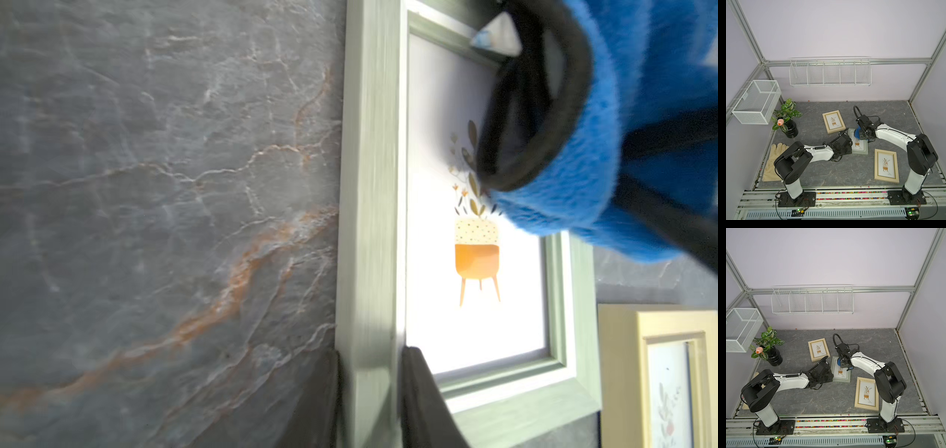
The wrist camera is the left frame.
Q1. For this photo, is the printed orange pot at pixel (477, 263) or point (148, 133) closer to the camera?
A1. point (148, 133)

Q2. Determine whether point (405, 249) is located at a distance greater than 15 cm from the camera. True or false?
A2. False.

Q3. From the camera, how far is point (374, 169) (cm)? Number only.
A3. 9.6

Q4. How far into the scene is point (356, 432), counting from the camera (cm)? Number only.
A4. 8.1

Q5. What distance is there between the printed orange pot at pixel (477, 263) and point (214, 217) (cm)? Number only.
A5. 12.0

